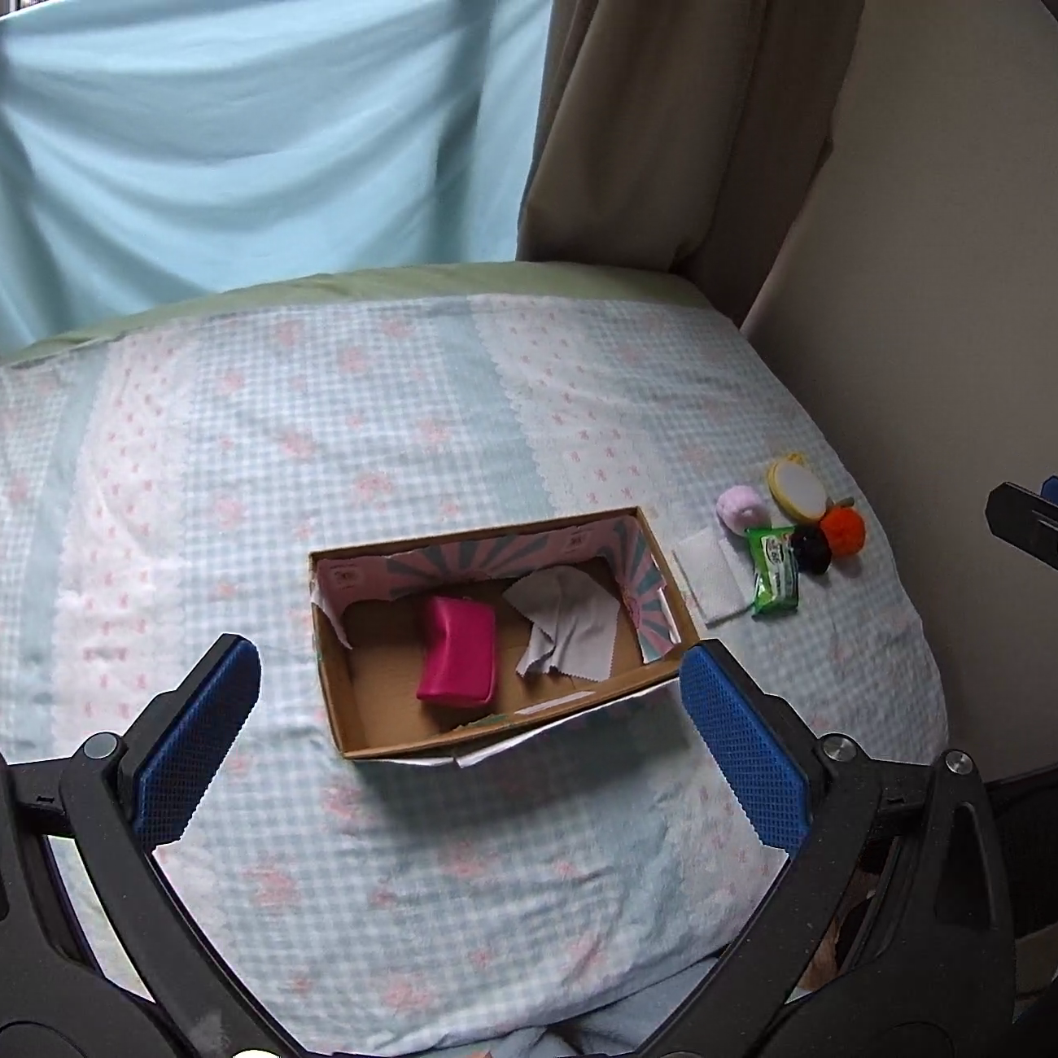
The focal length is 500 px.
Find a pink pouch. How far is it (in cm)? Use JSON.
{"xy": [456, 626], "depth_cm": 43.1}
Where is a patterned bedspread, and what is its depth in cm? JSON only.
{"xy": [126, 501], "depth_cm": 49.1}
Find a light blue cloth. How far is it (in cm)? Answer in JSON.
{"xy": [126, 155], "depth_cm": 57.6}
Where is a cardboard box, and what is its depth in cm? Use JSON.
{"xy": [370, 589], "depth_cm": 45.3}
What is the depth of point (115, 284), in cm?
77.9
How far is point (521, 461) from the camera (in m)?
0.599
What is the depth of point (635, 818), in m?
0.384
